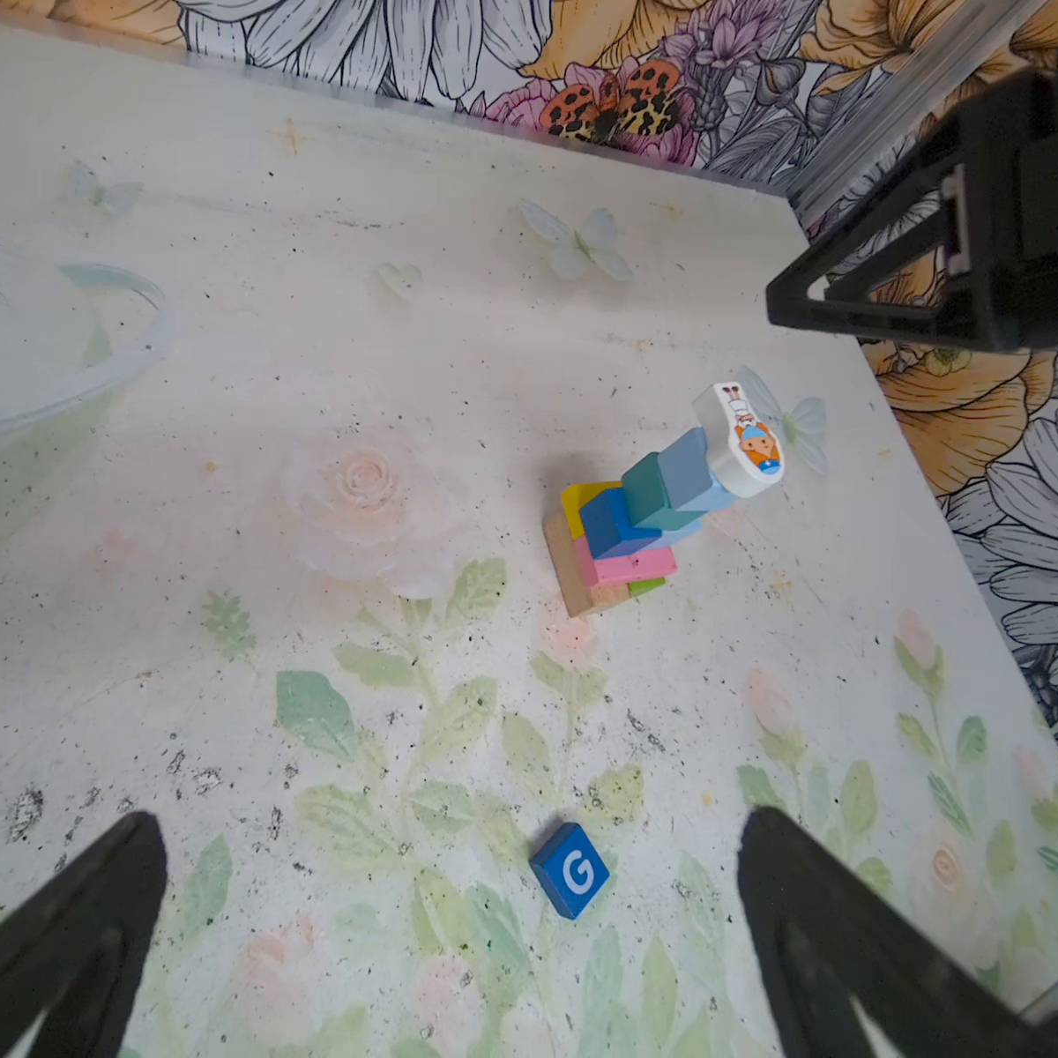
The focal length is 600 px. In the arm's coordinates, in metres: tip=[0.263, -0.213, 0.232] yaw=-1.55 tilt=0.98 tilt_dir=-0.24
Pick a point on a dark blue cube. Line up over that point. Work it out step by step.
Dark blue cube: at (568, 865)
Where the gripper would land: (281, 842)
Gap right in the picture ≈ 0.143 m
Gap up in the picture ≈ -0.012 m
Picture right, in the arm's axes = (cos(yaw), sin(yaw)) = (cos(-1.55), sin(-1.55)) = (0.021, -1.000)
Picture up, in the arm's axes = (-sin(yaw), cos(yaw)) = (1.000, 0.021)
Move = gap right × picture right + gap up × picture up = 0.143 × (0.021, -1.000) + (-0.012) × (1.000, 0.021) = (-0.009, -0.143) m
Goal = tip + move = (0.263, -0.213) + (-0.009, -0.143) = (0.254, -0.356) m
Distance to move = √((-0.009)² + (-0.143)²) = 0.143 m
Lined up to begin with (within 0.02 m)? 0.143 ≥ 0.02, so no
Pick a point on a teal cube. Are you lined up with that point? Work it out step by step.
Teal cube: at (644, 482)
Where the gripper would land: (281, 842)
Gap right in the picture ≈ 0.158 m
Gap up in the picture ≈ 0.157 m
Picture right, in the arm's axes = (cos(yaw), sin(yaw)) = (cos(-1.55), sin(-1.55)) = (0.021, -1.000)
Picture up, in the arm's axes = (-sin(yaw), cos(yaw)) = (1.000, 0.021)
Move = gap right × picture right + gap up × picture up = 0.158 × (0.021, -1.000) + 0.157 × (1.000, 0.021) = (0.160, -0.155) m
Goal = tip + move = (0.263, -0.213) + (0.160, -0.155) = (0.423, -0.368) m
Distance to move = √(0.160² + (-0.155)²) = 0.223 m
Lined up (within 0.02 m)? 0.223 ≥ 0.02, so no
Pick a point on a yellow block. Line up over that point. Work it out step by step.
Yellow block: at (579, 494)
Where the gripper would land: (281, 842)
Gap right in the picture ≈ 0.151 m
Gap up in the picture ≈ 0.174 m
Picture right, in the arm's axes = (cos(yaw), sin(yaw)) = (cos(-1.55), sin(-1.55)) = (0.021, -1.000)
Picture up, in the arm's axes = (-sin(yaw), cos(yaw)) = (1.000, 0.021)
Move = gap right × picture right + gap up × picture up = 0.151 × (0.021, -1.000) + 0.174 × (1.000, 0.021) = (0.177, -0.147) m
Goal = tip + move = (0.263, -0.213) + (0.177, -0.147) = (0.440, -0.360) m
Distance to move = √(0.177² + (-0.147)²) = 0.230 m
Lined up to begin with (within 0.02 m)? 0.230 ≥ 0.02, so no
